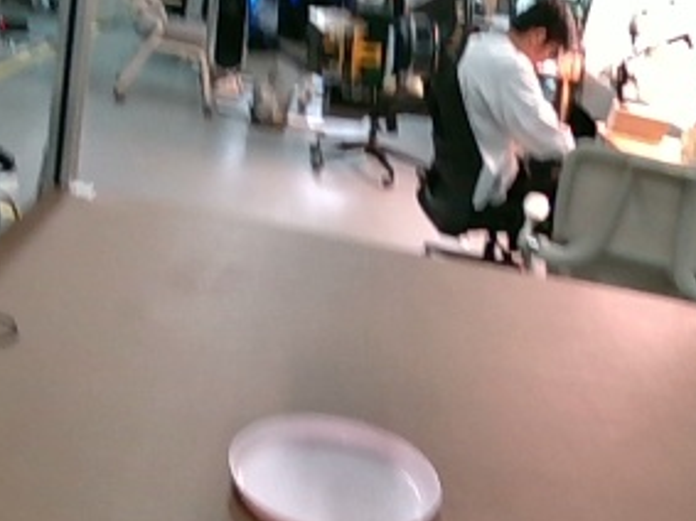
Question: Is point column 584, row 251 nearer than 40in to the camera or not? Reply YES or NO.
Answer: NO

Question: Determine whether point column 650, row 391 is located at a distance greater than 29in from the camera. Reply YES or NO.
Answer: YES

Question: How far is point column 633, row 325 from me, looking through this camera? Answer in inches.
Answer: The depth is 55.9in.

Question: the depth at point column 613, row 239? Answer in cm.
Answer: It's 230.0cm away.

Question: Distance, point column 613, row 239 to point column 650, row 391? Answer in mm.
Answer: Around 1166mm, point to point.

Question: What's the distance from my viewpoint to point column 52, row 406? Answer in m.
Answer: About 0.877m from the camera.

